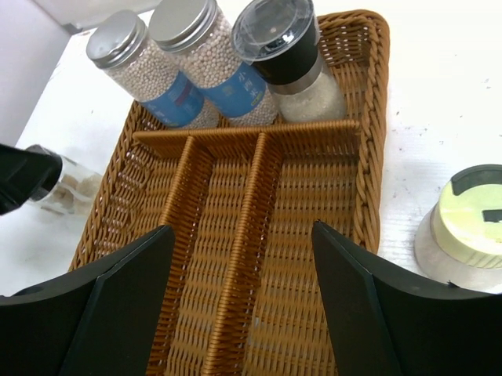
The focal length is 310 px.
the jar at column 122, row 50 side relative to gripper (left/right) ... left
axial distance tip to the jar at column 122, row 50 (cm) ... 18
